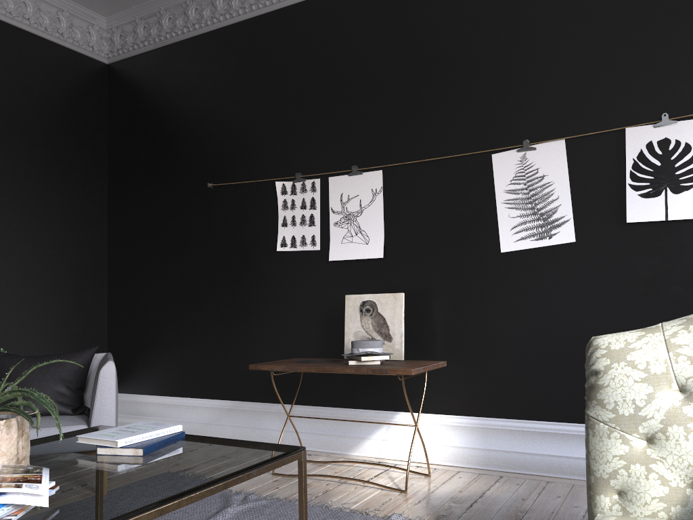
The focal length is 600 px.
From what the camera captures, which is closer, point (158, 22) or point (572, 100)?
point (572, 100)

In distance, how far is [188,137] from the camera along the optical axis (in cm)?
534

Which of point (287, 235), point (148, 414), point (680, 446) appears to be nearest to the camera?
point (680, 446)

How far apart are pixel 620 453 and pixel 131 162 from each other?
5.06 metres

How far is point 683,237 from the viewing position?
3.42 metres

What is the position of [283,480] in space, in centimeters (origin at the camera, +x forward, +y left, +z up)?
(375, 40, -130)

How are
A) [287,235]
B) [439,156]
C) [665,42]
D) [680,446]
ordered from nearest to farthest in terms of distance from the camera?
1. [680,446]
2. [665,42]
3. [439,156]
4. [287,235]

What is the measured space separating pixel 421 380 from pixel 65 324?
3.27 m

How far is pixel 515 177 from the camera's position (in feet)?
12.8

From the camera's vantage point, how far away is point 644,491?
1.77m

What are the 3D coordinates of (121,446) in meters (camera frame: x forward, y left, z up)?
(2.09, 0.78, -0.61)

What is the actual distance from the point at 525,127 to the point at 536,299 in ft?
3.65

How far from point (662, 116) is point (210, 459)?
312 cm

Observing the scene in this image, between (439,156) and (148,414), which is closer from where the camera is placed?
(439,156)

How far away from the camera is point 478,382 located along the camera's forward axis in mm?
3964

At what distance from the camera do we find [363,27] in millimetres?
4513

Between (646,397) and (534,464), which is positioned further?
(534,464)

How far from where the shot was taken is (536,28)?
12.7ft

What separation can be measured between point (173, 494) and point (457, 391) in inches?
107

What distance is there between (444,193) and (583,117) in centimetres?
99

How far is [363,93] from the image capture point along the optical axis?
14.7ft

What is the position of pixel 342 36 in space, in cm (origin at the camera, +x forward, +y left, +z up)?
(460, 3, 180)

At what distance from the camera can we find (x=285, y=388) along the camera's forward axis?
186 inches
